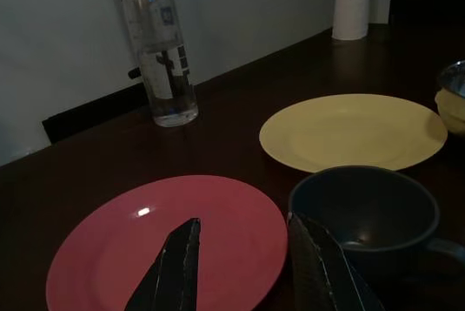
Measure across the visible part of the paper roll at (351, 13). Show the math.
Real size ≈ 7.0 cm
Opposite edges: (334, 12), (368, 14)
Apparent size = √((368 − 334)² + (14 − 12)²) = 34 px
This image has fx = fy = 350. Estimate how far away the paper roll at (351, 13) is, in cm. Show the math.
Depth = focal length × real size / apparent size = 350 × 7.0 / 34 = 72.1 cm
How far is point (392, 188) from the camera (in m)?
0.254
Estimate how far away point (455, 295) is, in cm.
22.7
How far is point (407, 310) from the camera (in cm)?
22.4
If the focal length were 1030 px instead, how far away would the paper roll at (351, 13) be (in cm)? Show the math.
Depth = focal length × real size / apparent size = 1030 × 7.0 / 34 = 212.1 cm
